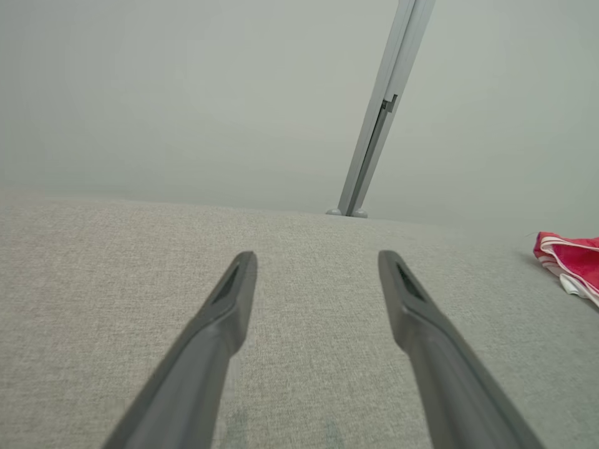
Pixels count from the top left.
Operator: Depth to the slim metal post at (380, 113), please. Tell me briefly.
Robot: Estimated at 24 inches.
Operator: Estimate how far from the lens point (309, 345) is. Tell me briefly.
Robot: 7 inches or so.
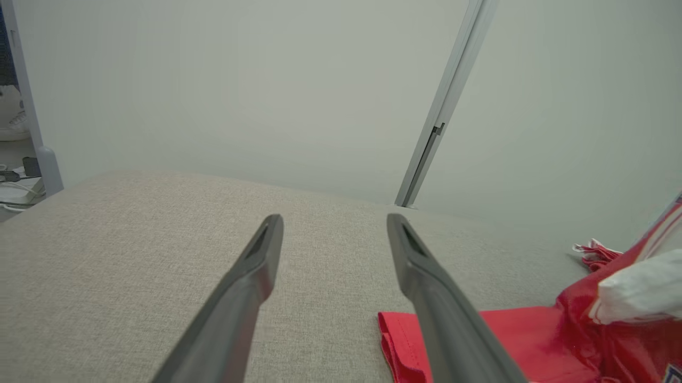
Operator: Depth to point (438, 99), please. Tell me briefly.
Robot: Estimated at 26 inches.
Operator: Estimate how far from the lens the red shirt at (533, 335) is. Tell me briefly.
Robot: 10 inches or so.
